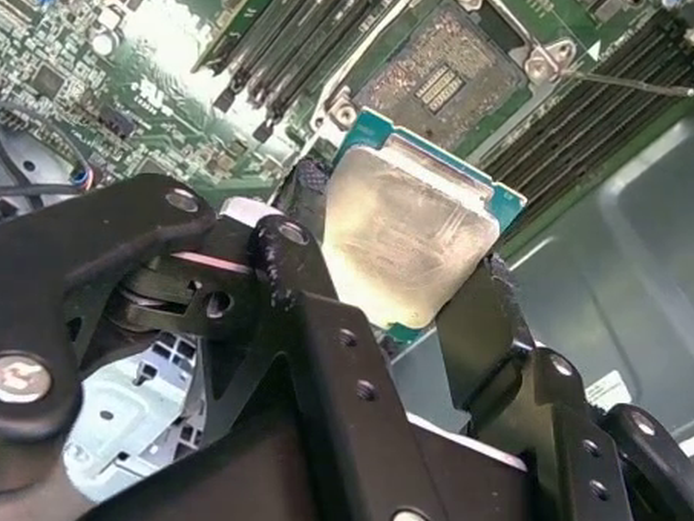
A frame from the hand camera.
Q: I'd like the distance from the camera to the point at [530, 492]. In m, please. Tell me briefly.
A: The estimated depth of the point at [530, 492] from the camera is 0.087 m.
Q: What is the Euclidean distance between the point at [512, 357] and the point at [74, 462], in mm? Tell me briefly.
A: Straight-line distance, the point at [512, 357] to the point at [74, 462]: 244 mm.
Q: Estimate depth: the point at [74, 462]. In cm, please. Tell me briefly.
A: The camera is separated from the point at [74, 462] by 28.7 cm.
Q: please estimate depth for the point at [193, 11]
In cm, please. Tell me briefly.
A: From the viewpoint of this photo, the point at [193, 11] is 25.3 cm away.
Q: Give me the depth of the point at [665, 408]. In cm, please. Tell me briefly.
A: In this image, the depth of the point at [665, 408] is roughly 19.5 cm.
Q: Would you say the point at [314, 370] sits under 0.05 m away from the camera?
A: no
